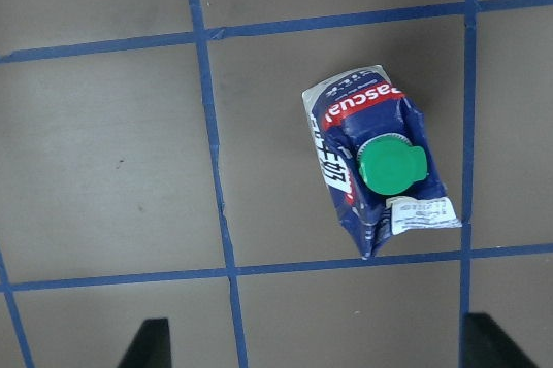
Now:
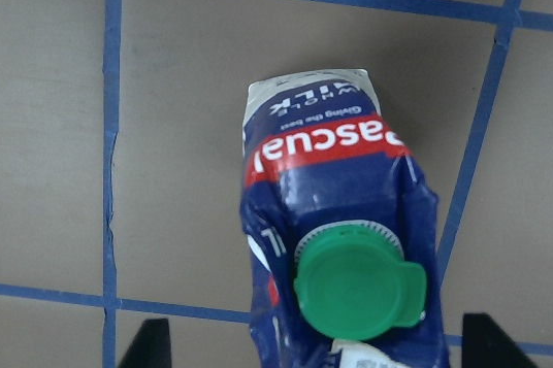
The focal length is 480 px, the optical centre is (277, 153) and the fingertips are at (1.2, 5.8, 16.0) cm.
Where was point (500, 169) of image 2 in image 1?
[492, 113]
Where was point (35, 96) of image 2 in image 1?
[160, 131]
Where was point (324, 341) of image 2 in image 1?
[381, 201]
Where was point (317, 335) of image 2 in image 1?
[376, 195]
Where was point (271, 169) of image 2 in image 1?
[336, 119]
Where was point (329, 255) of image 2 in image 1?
[374, 152]
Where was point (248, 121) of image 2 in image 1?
[313, 106]
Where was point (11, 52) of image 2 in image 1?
[140, 105]
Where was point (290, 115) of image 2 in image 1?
[339, 93]
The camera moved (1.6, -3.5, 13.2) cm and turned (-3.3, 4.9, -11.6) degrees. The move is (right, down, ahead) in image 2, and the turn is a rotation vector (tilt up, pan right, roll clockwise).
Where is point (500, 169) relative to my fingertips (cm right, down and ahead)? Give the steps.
Match in image 1: (492, 113)
Lens distortion: small
With the camera's turn undone = (492, 113) rotated by (3.3, -4.9, 11.6) degrees = (452, 126)
Shift in x = 452 − 500 = -48 px
Pixels from centre = 452 − 277 = 175 px
Depth = (focal length × move right − pixels from centre × move ahead) ÷ shift = (480 × 1.6 − 175 × 13.2) ÷ (-48) = (768 − 2310) ÷ (-48) = -1542 ÷ (-48) = 32.1 cm
Right of the camera = (x − centre x) × depth ÷ focal length = (500 − 277) × 32.1 ÷ 480 = 14.9 cm
Down from the camera = (y − centre y) × depth ÷ focal length = (169 − 153) × 32.1 ÷ 480 = 1.1 cm
From the fingertips = (right, down, depth) − fingertips = (14.9, 1.1, 32.1) − (1.2, 5.8, 16.0) = (13.7, -4.7, 16.1) cm
Would the fingertips close on that exact spot? no
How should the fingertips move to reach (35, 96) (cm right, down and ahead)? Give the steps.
Match in image 1: (160, 131)
Lens distortion: small
With the camera's turn undone = (160, 131) rotated by (3.3, -4.9, 11.6) degrees = (125, 74)
Shift in x = 125 − 35 = 90 px
Pixels from centre = 125 − 277 = -152 px
Depth = (focal length × move right − pixels from centre × move ahead) ÷ shift = (480 × 1.6 − (-152) × 13.2) ÷ 90 = (768 − (-2006.4)) ÷ 90 = 2774.4 ÷ 90 = 30.8 cm
Right of the camera = (x − centre x) × depth ÷ focal length = (35 − 277) × 30.8 ÷ 480 = -15.5 cm
Down from the camera = (y − centre y) × depth ÷ focal length = (96 − 153) × 30.8 ÷ 480 = -3.7 cm
From the fingertips = (right, down, depth) − fingertips = (-15.5, -3.7, 30.8) − (1.2, 5.8, 16.0) = (-16.7, -9.5, 14.8) cm
Would the fingertips close on that exact spot? no
